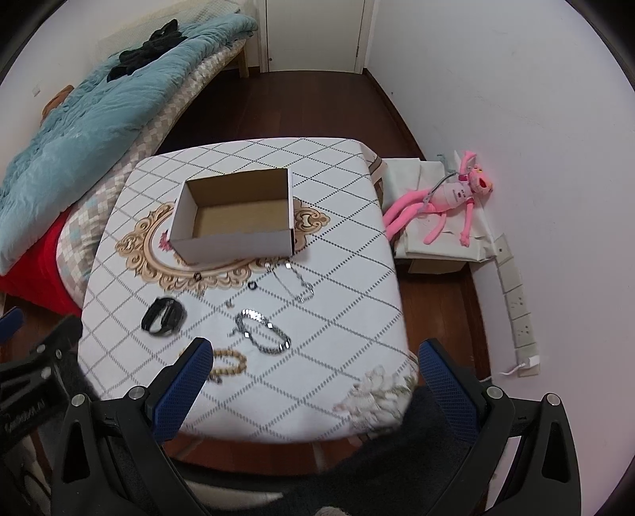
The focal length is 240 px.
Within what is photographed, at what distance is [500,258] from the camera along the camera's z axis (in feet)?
1.999

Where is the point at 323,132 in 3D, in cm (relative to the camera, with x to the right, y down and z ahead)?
(4.2, -76.3, 121.4)

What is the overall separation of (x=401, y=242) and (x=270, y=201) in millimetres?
446

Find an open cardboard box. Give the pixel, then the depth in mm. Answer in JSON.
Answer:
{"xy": [234, 216], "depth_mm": 389}

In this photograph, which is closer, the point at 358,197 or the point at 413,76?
the point at 358,197

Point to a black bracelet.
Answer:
(164, 317)

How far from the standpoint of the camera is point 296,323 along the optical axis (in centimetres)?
32.3

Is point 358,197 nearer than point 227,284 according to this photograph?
No

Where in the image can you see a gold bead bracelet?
(228, 366)

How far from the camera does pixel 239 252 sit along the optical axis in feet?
1.108

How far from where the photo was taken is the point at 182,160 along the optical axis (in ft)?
1.501

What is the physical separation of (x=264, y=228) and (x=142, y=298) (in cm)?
23.5

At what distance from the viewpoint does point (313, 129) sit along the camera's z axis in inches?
48.21

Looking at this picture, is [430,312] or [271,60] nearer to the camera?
[430,312]

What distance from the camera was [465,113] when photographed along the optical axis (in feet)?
2.117

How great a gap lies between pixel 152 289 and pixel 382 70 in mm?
1967

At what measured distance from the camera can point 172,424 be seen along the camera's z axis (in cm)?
6.3

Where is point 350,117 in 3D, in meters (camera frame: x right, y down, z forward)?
(0.219, -0.956, 1.312)

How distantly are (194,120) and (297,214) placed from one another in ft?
4.830

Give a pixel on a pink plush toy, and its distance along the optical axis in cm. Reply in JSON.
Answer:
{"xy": [445, 202], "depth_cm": 70.8}

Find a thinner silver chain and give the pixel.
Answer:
[295,281]

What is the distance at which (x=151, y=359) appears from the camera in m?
0.283

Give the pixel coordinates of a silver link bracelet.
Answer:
(264,331)
